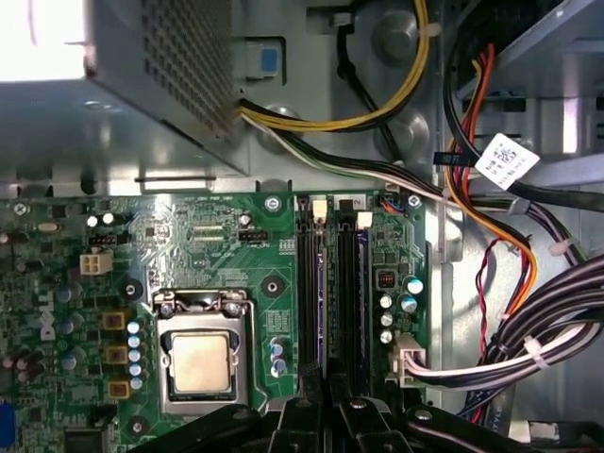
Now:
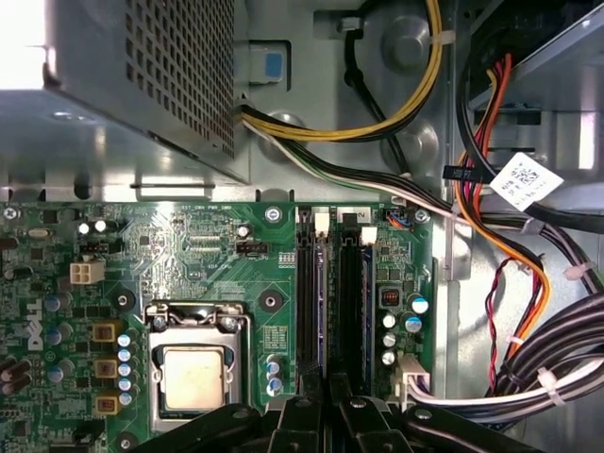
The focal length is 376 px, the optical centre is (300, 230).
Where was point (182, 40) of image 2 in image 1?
[188, 37]
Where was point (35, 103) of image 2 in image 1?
[73, 92]
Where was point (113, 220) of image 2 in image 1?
[120, 213]
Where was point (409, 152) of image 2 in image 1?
[401, 141]
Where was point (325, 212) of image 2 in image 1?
[322, 200]
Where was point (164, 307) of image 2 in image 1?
[171, 295]
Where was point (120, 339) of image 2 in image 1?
[129, 326]
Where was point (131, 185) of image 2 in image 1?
[135, 179]
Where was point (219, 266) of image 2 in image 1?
[222, 254]
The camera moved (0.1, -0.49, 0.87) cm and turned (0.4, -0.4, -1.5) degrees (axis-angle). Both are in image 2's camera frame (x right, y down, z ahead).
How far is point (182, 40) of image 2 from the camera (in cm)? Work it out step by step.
In image 1: (188, 37)
Lens distortion: small
Without the rotation = (188, 37) rotated by (-0.4, 0.4, 1.5) degrees = (196, 38)
Parallax in x = 196 - 182 = 14 px
Pixels from centre = 196 - 300 = -104 px
Depth = (focal length * move right - pixels from centre * move ahead) / parallax = (376 * 0.1 - (-104) * 0.87) / 14 = (37.6 - (-90.48)) / 14 = 128.08 / 14 = 9.1 cm
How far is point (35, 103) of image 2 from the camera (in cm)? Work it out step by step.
In image 1: (73, 92)
Lens distortion: small
Without the rotation = (73, 92) rotated by (-0.4, 0.4, 1.5) degrees = (81, 90)
Parallax in x = 81 - 35 = 46 px
Pixels from centre = 81 - 300 = -219 px
Depth = (focal length * move right - pixels from centre * move ahead) / parallax = (376 * 0.1 - (-219) * 0.87) / 46 = (37.6 - (-190.53)) / 46 = 228.13 / 46 = 5.0 cm
